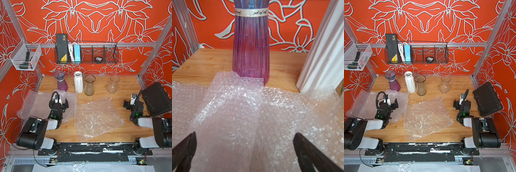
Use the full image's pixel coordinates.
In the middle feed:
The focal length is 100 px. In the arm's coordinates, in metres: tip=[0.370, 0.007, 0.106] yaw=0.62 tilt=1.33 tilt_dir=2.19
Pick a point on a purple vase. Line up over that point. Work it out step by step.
Purple vase: at (250, 44)
Where the gripper would land: (246, 159)
Gap right in the image ≈ 0.013 m
Gap up in the image ≈ 0.153 m
Image right, in the arm's axes = (cos(yaw), sin(yaw)) = (cos(0.62), sin(0.62)) = (0.814, 0.581)
Image up, in the arm's axes = (-sin(yaw), cos(yaw)) = (-0.581, 0.814)
Move = gap right × image right + gap up × image up = 0.013 × (0.814, 0.581) + 0.153 × (-0.581, 0.814) = (-0.078, 0.132) m
Target = tip + move = (0.370, 0.007) + (-0.078, 0.132) = (0.292, 0.139) m
Length of the move = √((-0.078)² + 0.132²) = 0.153 m
Lined up before the move (within 0.02 m)? 0.153 ≥ 0.02, so no
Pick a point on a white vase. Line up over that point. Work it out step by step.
White vase: at (335, 44)
Where the gripper would land: (246, 159)
Gap right in the image ≈ 0.154 m
Gap up in the image ≈ 0.121 m
Image right, in the arm's axes = (cos(yaw), sin(yaw)) = (cos(0.62), sin(0.62)) = (0.814, 0.581)
Image up, in the arm's axes = (-sin(yaw), cos(yaw)) = (-0.581, 0.814)
Move = gap right × image right + gap up × image up = 0.154 × (0.814, 0.581) + 0.121 × (-0.581, 0.814) = (0.055, 0.188) m
Target = tip + move = (0.370, 0.007) + (0.055, 0.188) = (0.425, 0.195) m
Length of the move = √(0.055² + 0.188²) = 0.196 m
Lined up before the move (within 0.02 m)? 0.196 ≥ 0.02, so no
